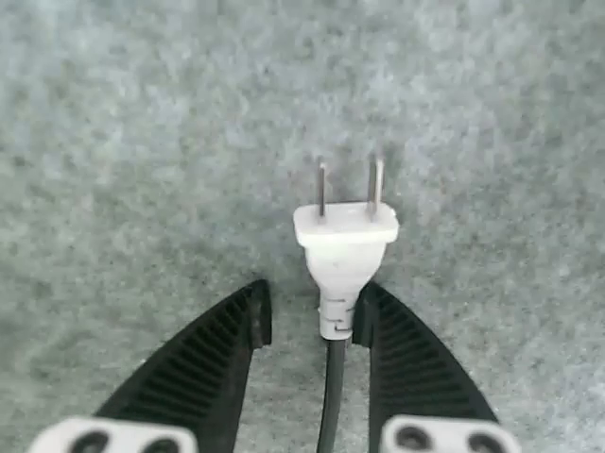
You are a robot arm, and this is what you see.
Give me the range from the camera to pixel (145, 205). The depth is 10.5 cm.
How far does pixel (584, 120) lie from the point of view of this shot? 10.7 cm, roughly.
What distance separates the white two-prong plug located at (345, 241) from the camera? Around 10.1 cm.
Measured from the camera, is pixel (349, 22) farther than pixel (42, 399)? No
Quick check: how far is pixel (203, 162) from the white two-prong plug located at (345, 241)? Straight line: 3.9 cm.
